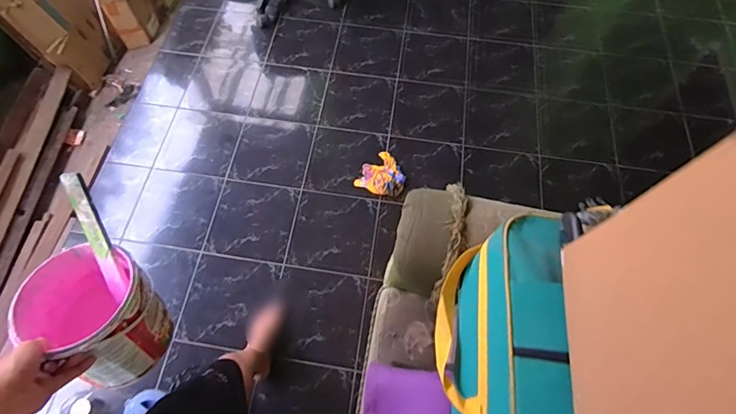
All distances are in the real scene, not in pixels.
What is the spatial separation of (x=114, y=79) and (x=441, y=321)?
1.959m

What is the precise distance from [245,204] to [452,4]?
143.2 centimetres

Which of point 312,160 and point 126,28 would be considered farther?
point 126,28

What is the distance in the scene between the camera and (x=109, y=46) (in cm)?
194.5

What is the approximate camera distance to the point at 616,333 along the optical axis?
1.821ft

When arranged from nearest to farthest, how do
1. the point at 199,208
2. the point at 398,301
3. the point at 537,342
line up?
the point at 537,342 < the point at 398,301 < the point at 199,208

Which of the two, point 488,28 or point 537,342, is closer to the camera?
point 537,342

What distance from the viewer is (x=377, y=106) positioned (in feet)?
5.859

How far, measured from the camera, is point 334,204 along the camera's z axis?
1596 mm

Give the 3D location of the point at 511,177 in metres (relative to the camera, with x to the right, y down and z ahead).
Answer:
(0.541, -0.115, 1.666)

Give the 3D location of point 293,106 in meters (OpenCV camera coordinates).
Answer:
(-0.320, -0.428, 1.795)

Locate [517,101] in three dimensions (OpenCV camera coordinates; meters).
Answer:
(0.621, -0.444, 1.818)

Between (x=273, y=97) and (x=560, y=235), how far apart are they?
1.420m

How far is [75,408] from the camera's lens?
3.564ft

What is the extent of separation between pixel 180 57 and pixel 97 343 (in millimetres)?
1609

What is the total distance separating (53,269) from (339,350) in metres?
0.899

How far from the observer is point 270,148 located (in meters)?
1.684

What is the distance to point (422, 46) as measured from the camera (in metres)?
2.024

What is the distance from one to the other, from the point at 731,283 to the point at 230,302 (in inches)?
51.77

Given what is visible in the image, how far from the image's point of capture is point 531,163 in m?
1.669

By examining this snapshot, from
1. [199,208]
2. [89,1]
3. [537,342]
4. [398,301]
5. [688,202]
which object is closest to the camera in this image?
[688,202]

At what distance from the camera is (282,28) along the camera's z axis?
1.961 m

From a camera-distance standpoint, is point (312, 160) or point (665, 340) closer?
point (665, 340)
